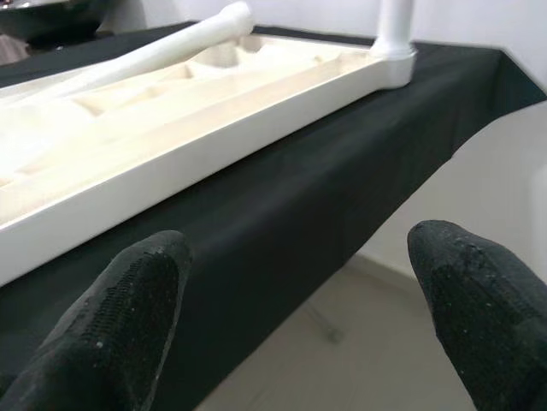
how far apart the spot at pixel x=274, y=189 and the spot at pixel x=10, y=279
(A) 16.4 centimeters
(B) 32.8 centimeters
(A) 16.4 centimeters
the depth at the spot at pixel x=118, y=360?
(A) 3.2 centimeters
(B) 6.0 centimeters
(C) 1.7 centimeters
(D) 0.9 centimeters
(B) 6.0 centimeters
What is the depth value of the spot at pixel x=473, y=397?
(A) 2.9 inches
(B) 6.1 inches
(A) 2.9 inches
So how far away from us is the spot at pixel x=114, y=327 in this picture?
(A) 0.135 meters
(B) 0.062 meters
(B) 0.062 meters
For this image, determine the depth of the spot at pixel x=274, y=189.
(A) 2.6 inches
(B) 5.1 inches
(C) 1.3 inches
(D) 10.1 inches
(D) 10.1 inches
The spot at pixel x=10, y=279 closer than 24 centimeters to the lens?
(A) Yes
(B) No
(A) Yes
